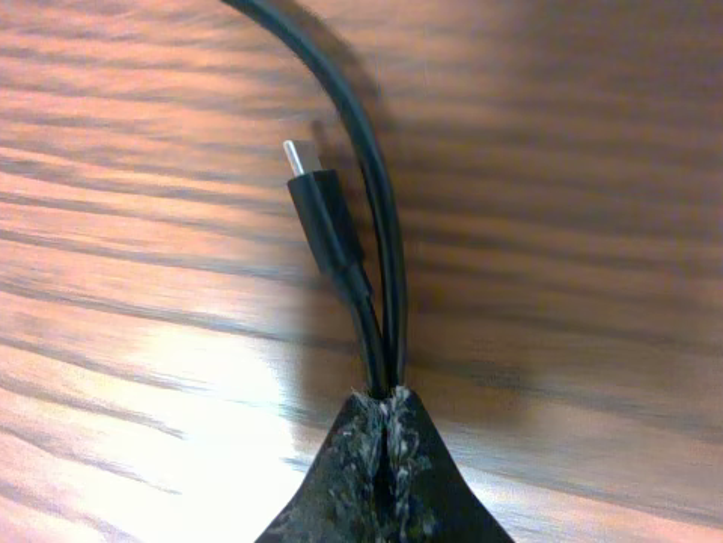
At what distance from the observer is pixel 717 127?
94mm

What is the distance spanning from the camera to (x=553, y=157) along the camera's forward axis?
9.8 cm

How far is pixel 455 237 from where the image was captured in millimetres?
102

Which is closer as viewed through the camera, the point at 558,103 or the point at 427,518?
the point at 427,518

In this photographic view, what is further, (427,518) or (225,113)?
(225,113)

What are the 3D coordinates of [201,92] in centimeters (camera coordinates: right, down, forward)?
(-3.4, -3.8, 10.5)

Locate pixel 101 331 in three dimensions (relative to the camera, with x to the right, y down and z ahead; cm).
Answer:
(-6.0, 1.4, 11.3)

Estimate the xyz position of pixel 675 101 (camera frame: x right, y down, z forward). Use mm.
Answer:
(62, -33, 94)

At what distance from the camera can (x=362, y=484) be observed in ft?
0.209

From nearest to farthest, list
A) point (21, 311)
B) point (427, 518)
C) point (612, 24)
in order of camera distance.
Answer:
point (427, 518)
point (612, 24)
point (21, 311)

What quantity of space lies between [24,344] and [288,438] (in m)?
0.066

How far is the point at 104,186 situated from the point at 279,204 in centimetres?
4.0

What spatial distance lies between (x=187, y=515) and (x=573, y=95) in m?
0.125

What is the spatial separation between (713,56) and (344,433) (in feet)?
0.324

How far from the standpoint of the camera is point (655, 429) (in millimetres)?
101

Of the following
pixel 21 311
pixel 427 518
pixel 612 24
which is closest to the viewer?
pixel 427 518

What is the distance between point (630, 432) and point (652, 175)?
5.3cm

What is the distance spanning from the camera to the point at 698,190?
0.312 ft

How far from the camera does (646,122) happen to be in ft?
0.312

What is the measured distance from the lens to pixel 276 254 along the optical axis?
0.106 m

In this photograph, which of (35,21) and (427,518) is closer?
(427,518)

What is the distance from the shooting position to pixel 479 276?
10.2 centimetres

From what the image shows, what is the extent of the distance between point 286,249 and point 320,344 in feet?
0.072
